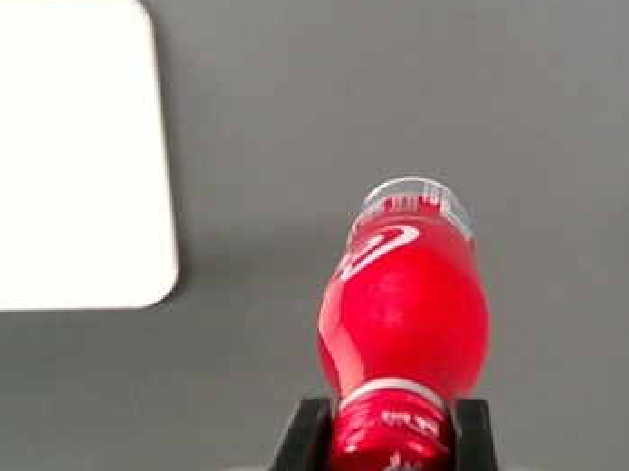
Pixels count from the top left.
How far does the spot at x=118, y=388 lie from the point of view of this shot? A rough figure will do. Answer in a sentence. It's about 65 cm away.
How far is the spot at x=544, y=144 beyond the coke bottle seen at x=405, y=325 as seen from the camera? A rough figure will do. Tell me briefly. About 37 cm further away.
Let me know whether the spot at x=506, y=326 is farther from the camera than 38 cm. Yes
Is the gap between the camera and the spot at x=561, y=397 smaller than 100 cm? Yes
